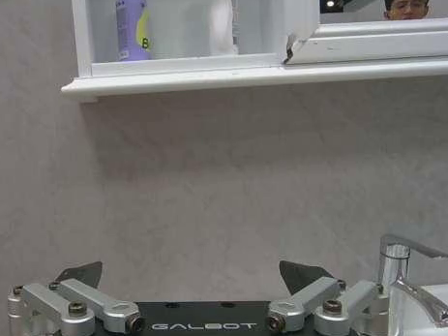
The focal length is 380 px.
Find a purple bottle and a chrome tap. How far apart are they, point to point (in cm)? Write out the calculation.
Purple bottle: pixel (133, 12), depth ≈ 51.3 cm
Chrome tap: pixel (397, 248), depth ≈ 56.4 cm
Gap across the image ≈ 51.2 cm
Depth gap = 56.4 - 51.3 = 5.1 cm
Straight-line distance = √(gap across the image² + depth gap²) = √(51.2² + 5.1²) = 51.5 cm
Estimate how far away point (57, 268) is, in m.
0.628
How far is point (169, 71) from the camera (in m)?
0.497
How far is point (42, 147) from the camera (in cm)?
59.8
